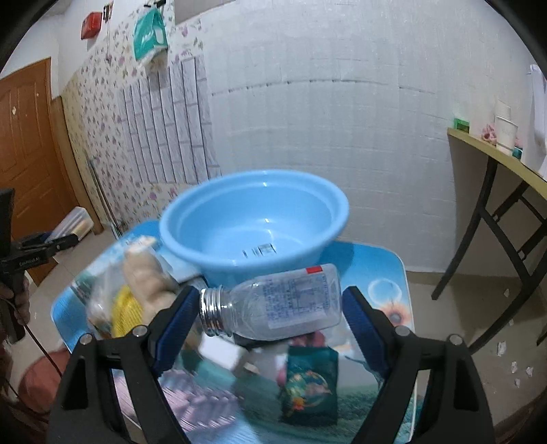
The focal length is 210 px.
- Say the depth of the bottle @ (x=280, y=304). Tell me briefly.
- The distance from the camera to the bottle @ (x=280, y=304) is 11.0cm.
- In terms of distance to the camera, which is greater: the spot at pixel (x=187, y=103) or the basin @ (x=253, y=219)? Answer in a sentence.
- Checking the spot at pixel (x=187, y=103) against the basin @ (x=253, y=219), the farther from the camera turns out to be the spot at pixel (x=187, y=103).
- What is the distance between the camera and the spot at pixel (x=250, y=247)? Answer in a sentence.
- The spot at pixel (x=250, y=247) appears at a camera distance of 33.7cm.
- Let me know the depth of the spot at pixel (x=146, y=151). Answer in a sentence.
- Measured from the camera, the spot at pixel (x=146, y=151) is 92.6cm away.
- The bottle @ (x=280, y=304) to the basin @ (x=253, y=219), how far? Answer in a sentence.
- The 3D distance between the bottle @ (x=280, y=304) and the basin @ (x=253, y=219) comes to 28.8cm.
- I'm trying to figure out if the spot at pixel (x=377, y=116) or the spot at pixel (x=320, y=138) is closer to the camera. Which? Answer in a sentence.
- Comparing how far the spot at pixel (x=377, y=116) and the spot at pixel (x=320, y=138) are from the camera, the nearer is the spot at pixel (x=377, y=116).
